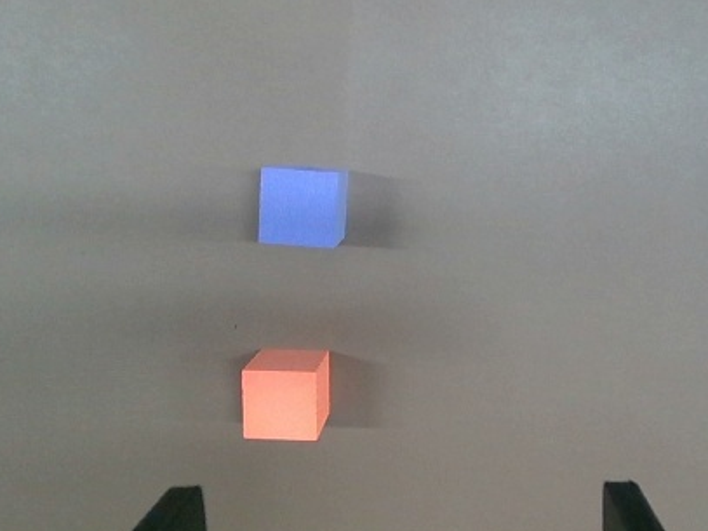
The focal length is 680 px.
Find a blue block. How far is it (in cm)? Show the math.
Location: (303, 202)
Edges: (259, 206), (346, 208)
Size in the image = √((346 - 259)² + (208 - 206)²) = 87 px
Real size ≈ 6.8 cm
Depth = focal length · real size / size in the image = 680 · 6.8 / 87 = 53.1 cm
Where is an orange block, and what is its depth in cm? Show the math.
Location: (284, 382)
Edges: (286, 350), (286, 439)
Size in the image = 439 - 350 = 89 px
Real size ≈ 7.6 cm
Depth = focal length · real size / size in the image = 680 · 7.6 / 89 = 58.1 cm
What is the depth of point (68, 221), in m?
0.590
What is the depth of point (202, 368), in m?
0.613
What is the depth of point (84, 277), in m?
0.599
